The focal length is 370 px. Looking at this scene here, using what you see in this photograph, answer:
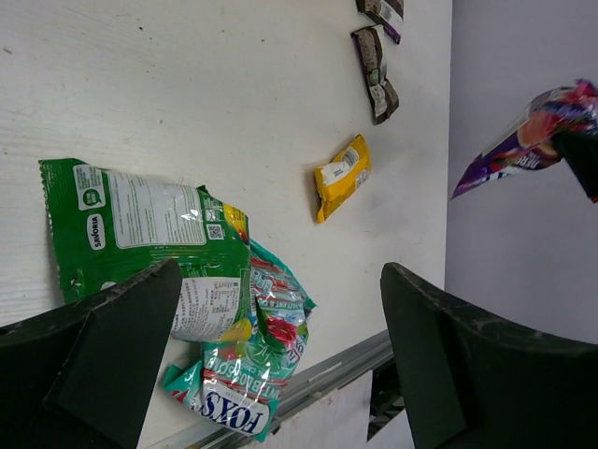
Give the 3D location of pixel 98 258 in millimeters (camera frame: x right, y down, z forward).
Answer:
(-113, 18, 213)

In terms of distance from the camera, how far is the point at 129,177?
237 millimetres

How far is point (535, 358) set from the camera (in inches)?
2.13

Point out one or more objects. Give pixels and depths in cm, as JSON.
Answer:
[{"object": "green pouch", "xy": [140, 243], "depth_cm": 22.1}]

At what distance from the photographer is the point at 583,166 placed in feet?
1.342

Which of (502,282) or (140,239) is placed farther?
(502,282)

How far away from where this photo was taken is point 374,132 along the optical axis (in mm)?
520

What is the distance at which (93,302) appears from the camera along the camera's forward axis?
0.098 metres

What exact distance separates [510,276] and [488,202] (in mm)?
160

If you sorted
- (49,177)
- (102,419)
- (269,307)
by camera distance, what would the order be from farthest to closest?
(269,307) → (49,177) → (102,419)

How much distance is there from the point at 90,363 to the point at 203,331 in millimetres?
155

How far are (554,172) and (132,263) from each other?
0.786m

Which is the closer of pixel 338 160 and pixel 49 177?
pixel 49 177

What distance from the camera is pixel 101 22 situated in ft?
0.775

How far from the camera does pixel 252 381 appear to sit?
1.046 feet

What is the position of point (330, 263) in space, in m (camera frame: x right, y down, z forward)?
(0.047, 0.043, 0.448)

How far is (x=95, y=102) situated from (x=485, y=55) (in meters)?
0.809

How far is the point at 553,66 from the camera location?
69.8 cm
